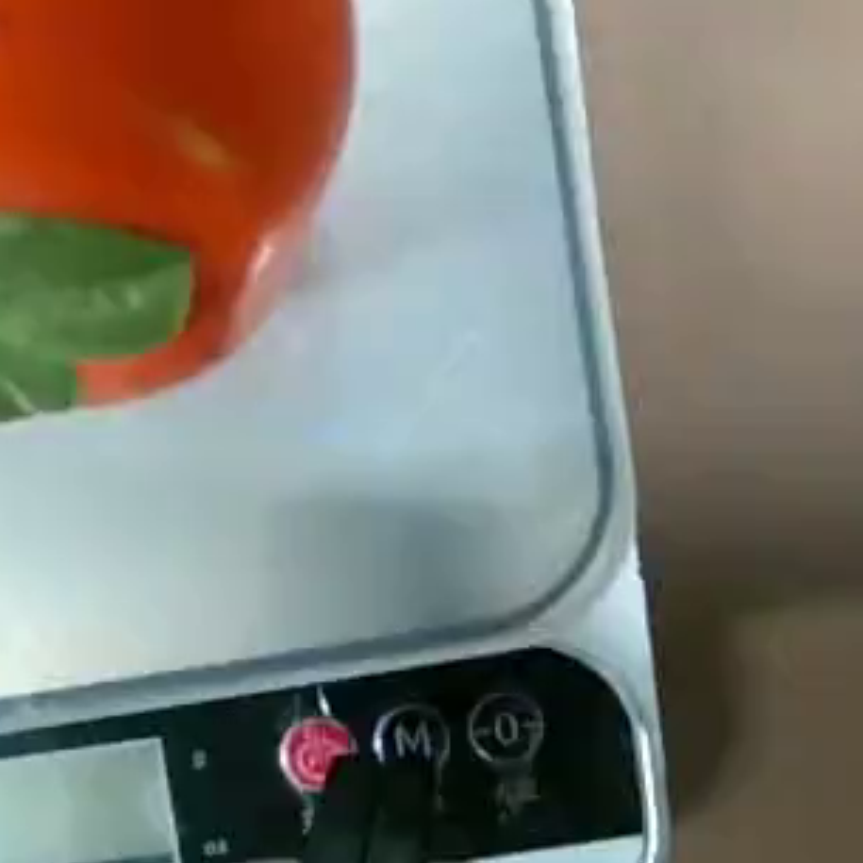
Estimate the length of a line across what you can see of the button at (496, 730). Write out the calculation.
True span: about 1.2 cm
Edges: (468, 730), (544, 730)
Span in the image = 544 - 468 = 76 px
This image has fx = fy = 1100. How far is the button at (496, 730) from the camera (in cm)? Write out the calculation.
Distance from the camera = focal length * true span / span in the image = 1100 * 1.2 / 76 = 17.4 cm
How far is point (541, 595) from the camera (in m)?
0.157
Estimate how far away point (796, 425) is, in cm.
18.9
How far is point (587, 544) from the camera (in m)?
0.156
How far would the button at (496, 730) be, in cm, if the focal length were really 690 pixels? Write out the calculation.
Distance from the camera = focal length * true span / span in the image = 690 * 1.2 / 76 = 10.9 cm
